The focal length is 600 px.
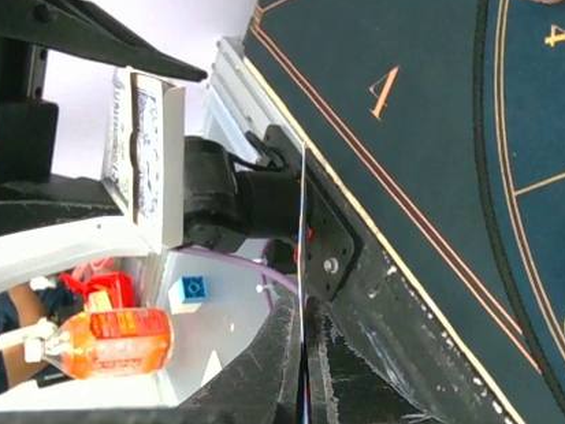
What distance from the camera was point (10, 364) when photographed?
1.427 meters

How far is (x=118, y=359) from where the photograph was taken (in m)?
0.866

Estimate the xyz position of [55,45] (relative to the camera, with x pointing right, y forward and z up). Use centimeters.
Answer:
(-9.8, 26.4, 7.2)

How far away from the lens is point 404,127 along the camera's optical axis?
1.453 ft

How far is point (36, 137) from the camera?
306 millimetres

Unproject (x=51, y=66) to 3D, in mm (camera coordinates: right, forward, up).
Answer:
(-263, 695, 166)

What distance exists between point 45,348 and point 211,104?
1.384 ft

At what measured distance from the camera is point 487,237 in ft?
1.190

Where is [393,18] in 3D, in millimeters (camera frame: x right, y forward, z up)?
(85, 456, 148)

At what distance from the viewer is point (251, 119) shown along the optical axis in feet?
2.225

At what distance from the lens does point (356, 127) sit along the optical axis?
0.498m

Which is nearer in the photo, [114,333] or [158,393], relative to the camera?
[114,333]

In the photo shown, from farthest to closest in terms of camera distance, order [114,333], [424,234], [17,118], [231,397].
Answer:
[114,333] > [424,234] > [17,118] > [231,397]

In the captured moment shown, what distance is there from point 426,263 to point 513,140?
0.370ft

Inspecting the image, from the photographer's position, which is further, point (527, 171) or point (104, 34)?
point (527, 171)

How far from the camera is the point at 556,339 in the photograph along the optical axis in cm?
31.7

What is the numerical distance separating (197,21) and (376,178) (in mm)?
375

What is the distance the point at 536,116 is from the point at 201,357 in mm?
594

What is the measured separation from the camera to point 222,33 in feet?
2.482

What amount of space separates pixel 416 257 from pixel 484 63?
143 millimetres

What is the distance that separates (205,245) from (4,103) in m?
0.243

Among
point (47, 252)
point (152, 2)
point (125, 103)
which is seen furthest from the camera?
point (152, 2)
